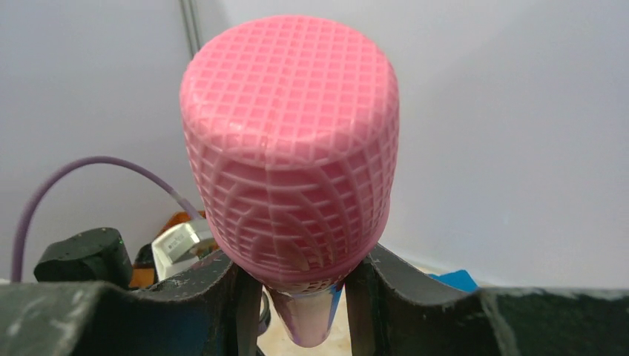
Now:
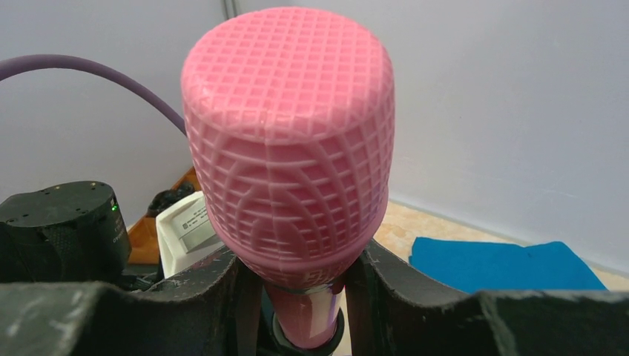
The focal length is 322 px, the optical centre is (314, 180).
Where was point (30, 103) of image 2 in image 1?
[32, 178]
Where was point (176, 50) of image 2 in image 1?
[156, 122]
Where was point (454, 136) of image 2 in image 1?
hidden
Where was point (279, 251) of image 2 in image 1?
moved
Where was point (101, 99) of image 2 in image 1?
[92, 169]
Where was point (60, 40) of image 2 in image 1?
[60, 125]
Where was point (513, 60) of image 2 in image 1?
[418, 138]
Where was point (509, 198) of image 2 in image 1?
[428, 237]
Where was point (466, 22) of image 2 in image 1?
hidden
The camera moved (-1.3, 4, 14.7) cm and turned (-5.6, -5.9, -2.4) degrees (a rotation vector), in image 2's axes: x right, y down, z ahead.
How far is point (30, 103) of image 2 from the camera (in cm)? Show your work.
Same point in image 1: (32, 178)
Lens distortion: small
Corrected for the turn = (32, 178) rotated by (5.6, 5.9, 2.4) degrees = (85, 137)
Parallax in x = 85 - 30 = 55 px
Pixels from centre = 85 - 314 = -229 px
Depth = (focal length · move right - pixels from centre · move ahead) / parallax = (322 · (-1.3) - (-229) · 14.7) / 55 = (-418.6 - (-3366.3)) / 55 = 2947.7 / 55 = 53.6 cm
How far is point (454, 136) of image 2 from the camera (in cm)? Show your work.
Same point in image 1: hidden, so can't triangulate
Depth by eye ≈ 57.1 cm
